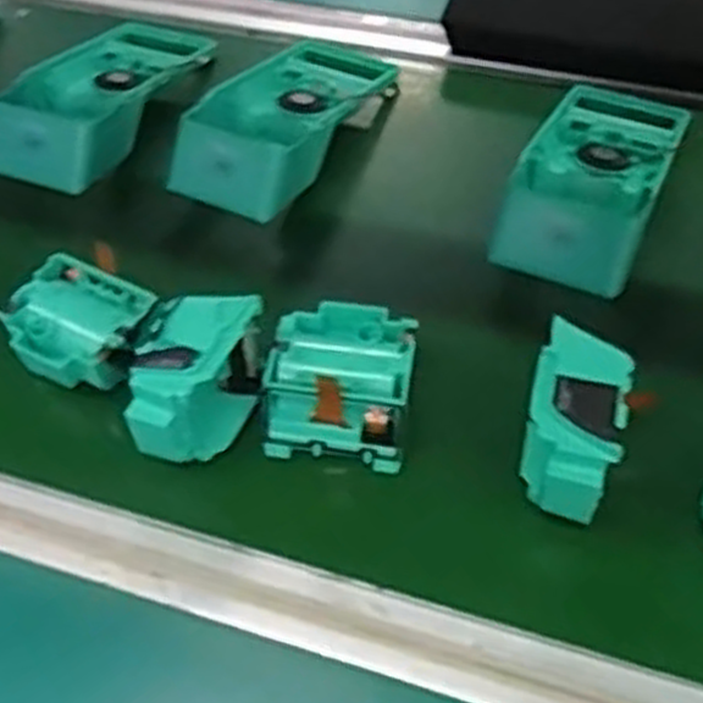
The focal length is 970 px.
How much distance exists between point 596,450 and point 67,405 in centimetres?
28.8

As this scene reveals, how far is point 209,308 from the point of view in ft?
1.592

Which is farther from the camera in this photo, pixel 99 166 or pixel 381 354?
pixel 99 166

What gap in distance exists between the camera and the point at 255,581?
1.533 feet

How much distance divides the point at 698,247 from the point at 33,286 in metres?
0.395

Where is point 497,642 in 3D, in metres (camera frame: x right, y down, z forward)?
(0.067, 0.134, 0.451)

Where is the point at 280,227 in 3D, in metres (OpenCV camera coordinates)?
(-0.046, -0.080, 0.621)

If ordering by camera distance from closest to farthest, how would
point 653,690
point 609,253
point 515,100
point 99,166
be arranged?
point 653,690, point 609,253, point 99,166, point 515,100

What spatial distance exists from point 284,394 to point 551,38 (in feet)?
1.163

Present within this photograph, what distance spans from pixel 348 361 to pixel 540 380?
10.4 centimetres

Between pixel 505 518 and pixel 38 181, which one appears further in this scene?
pixel 38 181

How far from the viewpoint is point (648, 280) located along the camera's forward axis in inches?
22.93

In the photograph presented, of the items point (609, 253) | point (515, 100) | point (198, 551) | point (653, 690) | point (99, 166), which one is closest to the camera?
point (653, 690)

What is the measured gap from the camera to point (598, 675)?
17.28 inches

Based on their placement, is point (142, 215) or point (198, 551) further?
point (142, 215)

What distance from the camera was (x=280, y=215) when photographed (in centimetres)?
62.1

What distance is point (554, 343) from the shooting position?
467mm

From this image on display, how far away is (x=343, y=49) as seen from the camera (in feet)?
2.366

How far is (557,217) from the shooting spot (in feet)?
1.798

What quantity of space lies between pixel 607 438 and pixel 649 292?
6.92 inches

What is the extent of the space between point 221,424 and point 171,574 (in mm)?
84

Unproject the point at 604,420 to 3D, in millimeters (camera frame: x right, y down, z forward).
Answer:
(113, 31, 439)

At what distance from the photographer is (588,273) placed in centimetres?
54.8
